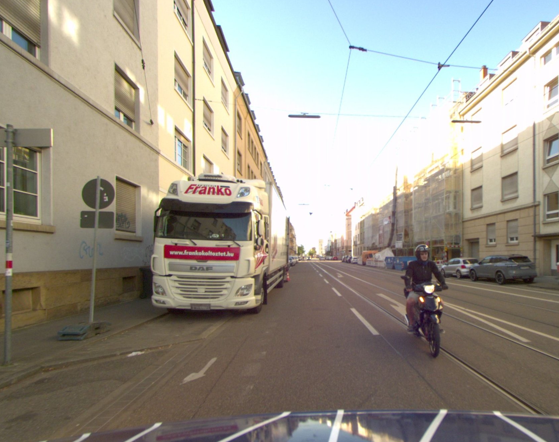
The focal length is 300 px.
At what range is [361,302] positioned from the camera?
1002 cm

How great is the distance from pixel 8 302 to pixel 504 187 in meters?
25.4

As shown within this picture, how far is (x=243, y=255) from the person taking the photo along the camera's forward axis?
24.2 feet

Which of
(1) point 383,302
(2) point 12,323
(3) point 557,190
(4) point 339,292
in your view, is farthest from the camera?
(3) point 557,190

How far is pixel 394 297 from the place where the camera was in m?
11.0

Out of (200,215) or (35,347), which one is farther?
(200,215)

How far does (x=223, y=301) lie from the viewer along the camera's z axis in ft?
24.0

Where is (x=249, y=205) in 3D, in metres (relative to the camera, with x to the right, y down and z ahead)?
(-0.65, -0.33, 7.80)

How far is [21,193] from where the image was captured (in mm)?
8079

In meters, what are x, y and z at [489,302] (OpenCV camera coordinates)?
(7.11, 2.71, 8.89)

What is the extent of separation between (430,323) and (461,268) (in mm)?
17670

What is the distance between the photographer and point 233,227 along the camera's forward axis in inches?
301

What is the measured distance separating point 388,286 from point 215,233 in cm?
1083

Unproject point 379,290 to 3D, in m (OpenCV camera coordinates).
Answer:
(4.81, 3.26, 13.61)

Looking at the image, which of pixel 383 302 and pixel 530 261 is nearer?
pixel 383 302

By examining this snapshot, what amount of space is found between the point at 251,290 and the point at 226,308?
0.69m

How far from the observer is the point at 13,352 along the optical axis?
19.2 feet

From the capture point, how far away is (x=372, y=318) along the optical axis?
290 inches

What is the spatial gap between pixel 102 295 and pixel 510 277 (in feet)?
56.3

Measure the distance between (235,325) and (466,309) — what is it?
21.5 ft

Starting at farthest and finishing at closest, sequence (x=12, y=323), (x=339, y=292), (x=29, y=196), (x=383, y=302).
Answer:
(x=339, y=292), (x=383, y=302), (x=29, y=196), (x=12, y=323)

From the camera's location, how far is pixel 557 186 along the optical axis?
14.9 meters

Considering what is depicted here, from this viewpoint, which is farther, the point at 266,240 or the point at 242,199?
the point at 266,240
